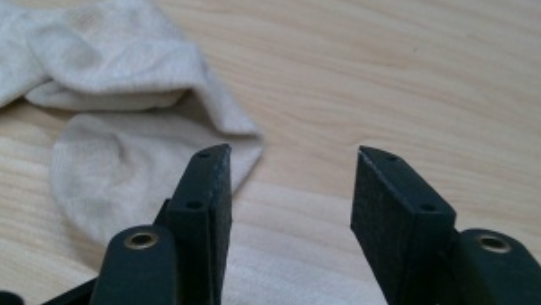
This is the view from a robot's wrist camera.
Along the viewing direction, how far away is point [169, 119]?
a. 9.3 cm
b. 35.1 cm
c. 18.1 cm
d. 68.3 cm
c. 18.1 cm
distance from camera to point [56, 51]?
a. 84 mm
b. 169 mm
b. 169 mm
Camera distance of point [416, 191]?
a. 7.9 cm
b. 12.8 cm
a. 7.9 cm
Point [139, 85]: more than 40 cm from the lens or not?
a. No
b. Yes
a. No
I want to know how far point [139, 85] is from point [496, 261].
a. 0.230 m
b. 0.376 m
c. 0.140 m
c. 0.140 m
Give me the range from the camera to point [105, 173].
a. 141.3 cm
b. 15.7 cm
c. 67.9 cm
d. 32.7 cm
b. 15.7 cm
